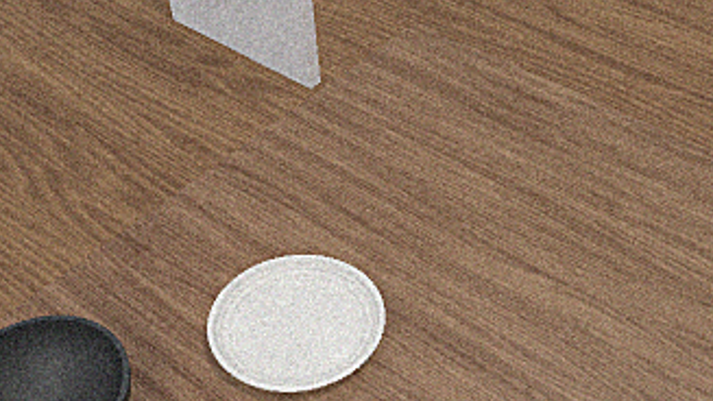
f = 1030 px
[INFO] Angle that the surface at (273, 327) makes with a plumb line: 90°
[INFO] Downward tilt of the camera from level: 43°
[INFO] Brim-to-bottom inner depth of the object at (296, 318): 1.0 centimeters
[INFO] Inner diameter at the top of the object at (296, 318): 15.4 centimeters
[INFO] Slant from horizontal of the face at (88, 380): 39°
